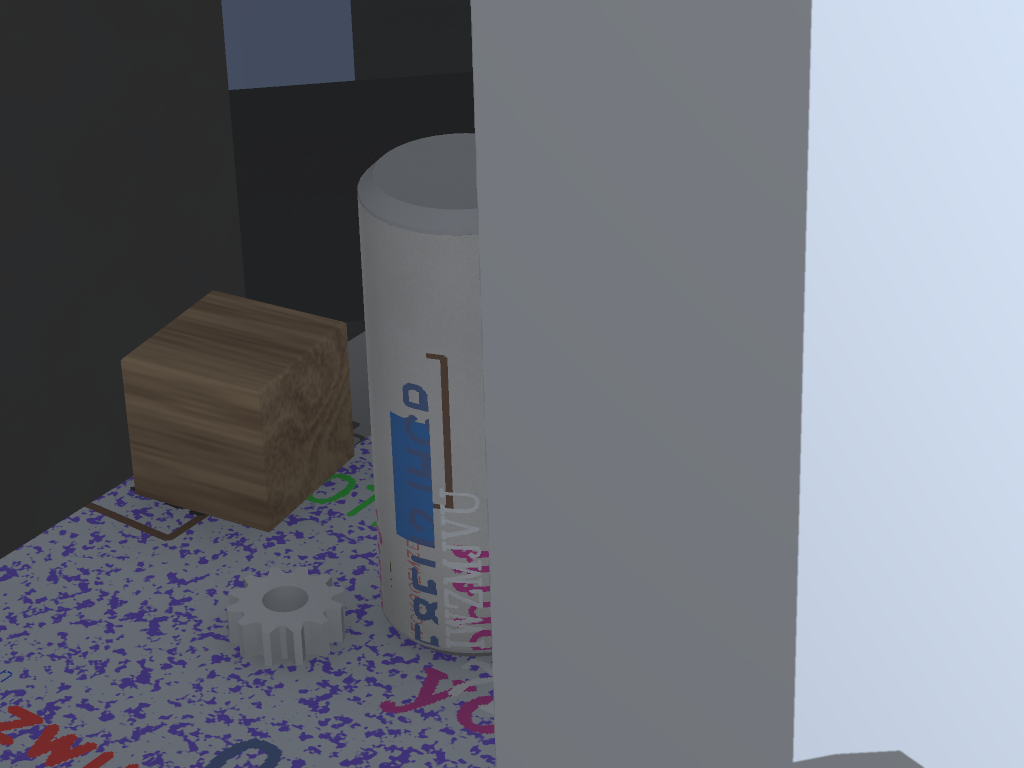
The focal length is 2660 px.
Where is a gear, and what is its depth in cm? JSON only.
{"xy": [286, 616], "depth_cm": 71.8}
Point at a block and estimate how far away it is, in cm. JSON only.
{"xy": [239, 409], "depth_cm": 75.6}
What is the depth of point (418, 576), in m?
0.706
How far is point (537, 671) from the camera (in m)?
0.571
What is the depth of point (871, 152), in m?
0.476
